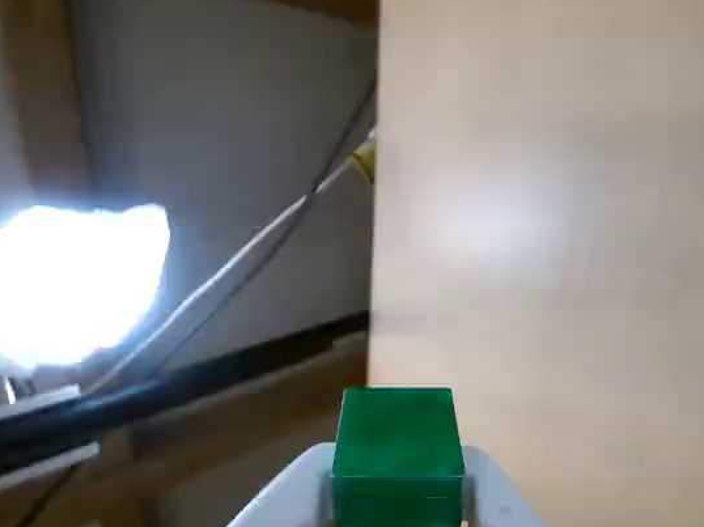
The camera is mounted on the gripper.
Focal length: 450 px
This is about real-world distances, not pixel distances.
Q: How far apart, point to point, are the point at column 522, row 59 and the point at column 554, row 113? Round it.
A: Best guess: 0.03 meters.
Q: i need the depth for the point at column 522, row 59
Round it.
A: It's roughly 0.25 meters from the lens.
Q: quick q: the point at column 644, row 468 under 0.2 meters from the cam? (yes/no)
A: No
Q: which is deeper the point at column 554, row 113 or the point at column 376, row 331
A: It would be the point at column 376, row 331.
